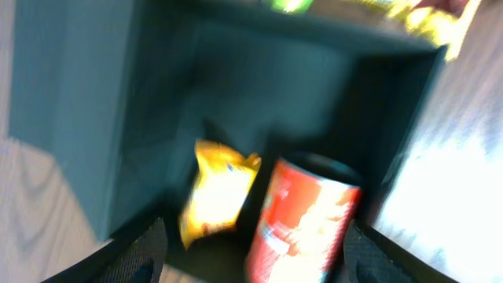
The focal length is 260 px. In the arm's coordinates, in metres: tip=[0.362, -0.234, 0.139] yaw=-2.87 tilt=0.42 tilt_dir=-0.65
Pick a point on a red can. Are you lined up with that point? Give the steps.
Red can: pixel (313, 192)
Spot straight below the gripper: (285, 175)
Error right in the image ≈ 0.020 m
Error up in the image ≈ -0.009 m
Image right, in the arm's axes = (cos(yaw), sin(yaw)) = (cos(-2.87), sin(-2.87)) = (-0.963, -0.268)
Image up, in the arm's axes = (-sin(yaw), cos(yaw)) = (0.268, -0.963)
Move = error right × image right + error up × image up = 0.020 × (-0.963, -0.268) + (-0.009) × (0.268, -0.963) = (-0.022, 0.003) m
Goal = tip + move = (0.362, -0.234) + (-0.022, 0.003) = (0.340, -0.231) m
Distance to move = √((-0.022)² + 0.003²) = 0.022 m
Lined up (within 0.02 m)? 0.022 ≥ 0.02, so no
